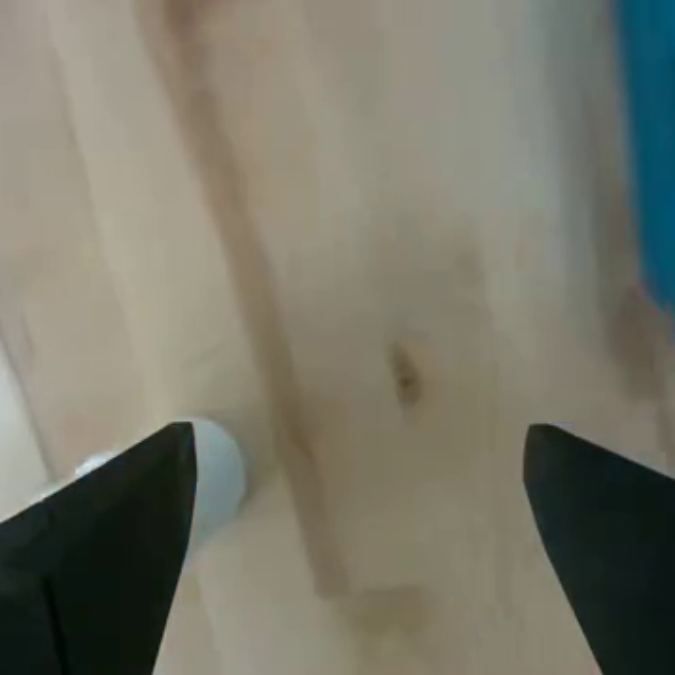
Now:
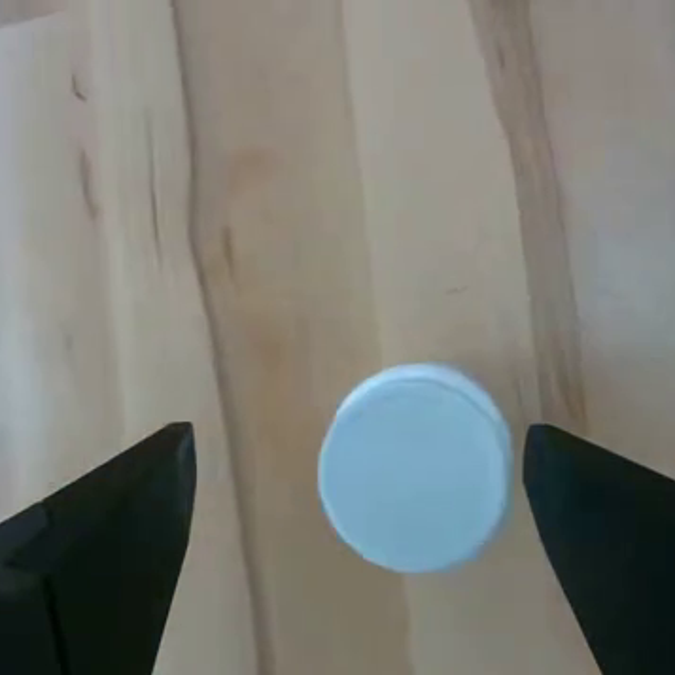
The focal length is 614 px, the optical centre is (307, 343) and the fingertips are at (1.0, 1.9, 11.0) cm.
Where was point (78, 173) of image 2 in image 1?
out of view
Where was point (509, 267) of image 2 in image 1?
[234, 333]
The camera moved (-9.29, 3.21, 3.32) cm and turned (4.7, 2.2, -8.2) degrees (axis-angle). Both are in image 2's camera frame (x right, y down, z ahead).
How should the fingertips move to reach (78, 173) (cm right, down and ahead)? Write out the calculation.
Match in image 1: out of view, so can't triangulate
Depth ≈ 21.3 cm
Right of the camera = (x − centre x) × depth ÷ focal length = (78 − 307) × 21.3 ÷ 614 = -7.9 cm
Down from the camera = (y − centre y) × depth ÷ focal length = (173 − 343) × 21.3 ÷ 614 = -5.9 cm
Offset = (right, down, depth) − fingertips = (-7.9, -5.9, 21.3) − (1.0, 1.9, 11.0) = (-8.9, -7.8, 10.3) cm
Is that point where the fingertips would close? no
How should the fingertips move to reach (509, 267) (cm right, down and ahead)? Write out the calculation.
Match in image 1: (234, 333)
Lens distortion: small
Without the rotation = (234, 333) rotated by (-4.7, -2.2, 8.2) degrees = (209, 371)
Parallax in x = 209 − 509 = -300 px
Pixels from centre = 209 − 307 = -98 px
Depth = (focal length × move right − pixels from centre × move ahead) ÷ parallax = (614 × (-9.29) − (-98) × 3.32) ÷ (-300) = (-5704.06 − (-325.36)) ÷ (-300) = -5378.7 ÷ (-300) = 17.9 cm
Right of the camera = (x − centre x) × depth ÷ focal length = (509 − 307) × 17.9 ÷ 614 = 5.9 cm
Down from the camera = (y − centre y) × depth ÷ focal length = (267 − 343) × 17.9 ÷ 614 = -2.2 cm
Offset = (right, down, depth) − fingertips = (5.9, -2.2, 17.9) − (1.0, 1.9, 11.0) = (4.9, -4.1, 6.9) cm
Is that point where the fingertips would close? no
